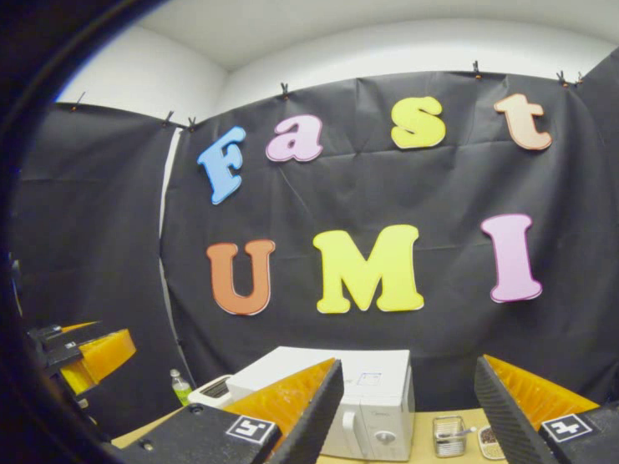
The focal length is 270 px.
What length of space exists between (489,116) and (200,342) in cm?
161.9

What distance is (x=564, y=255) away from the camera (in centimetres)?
54.3

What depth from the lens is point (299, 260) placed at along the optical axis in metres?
0.928

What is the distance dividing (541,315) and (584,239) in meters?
0.331

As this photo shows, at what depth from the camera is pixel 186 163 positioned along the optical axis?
128.6cm

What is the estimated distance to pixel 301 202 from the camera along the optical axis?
96.9 centimetres

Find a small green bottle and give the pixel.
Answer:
[180, 387]

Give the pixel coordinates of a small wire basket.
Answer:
(449, 436)

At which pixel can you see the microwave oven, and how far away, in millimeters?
(372, 415), 390 millimeters

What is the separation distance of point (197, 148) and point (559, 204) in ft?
5.271

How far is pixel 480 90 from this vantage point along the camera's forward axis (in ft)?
2.600

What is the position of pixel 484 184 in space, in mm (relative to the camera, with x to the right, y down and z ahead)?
(547, -192, 718)

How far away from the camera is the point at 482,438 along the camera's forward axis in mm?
359

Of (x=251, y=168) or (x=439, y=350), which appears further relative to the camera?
(x=251, y=168)

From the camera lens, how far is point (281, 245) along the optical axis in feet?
3.164

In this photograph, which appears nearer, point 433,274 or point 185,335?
point 433,274

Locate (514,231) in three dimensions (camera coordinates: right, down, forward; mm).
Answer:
(621, -16, 647)

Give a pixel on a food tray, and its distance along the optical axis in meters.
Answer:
[489, 442], 0.330 meters

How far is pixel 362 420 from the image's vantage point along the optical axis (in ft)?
1.303

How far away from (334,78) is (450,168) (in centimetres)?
81.2
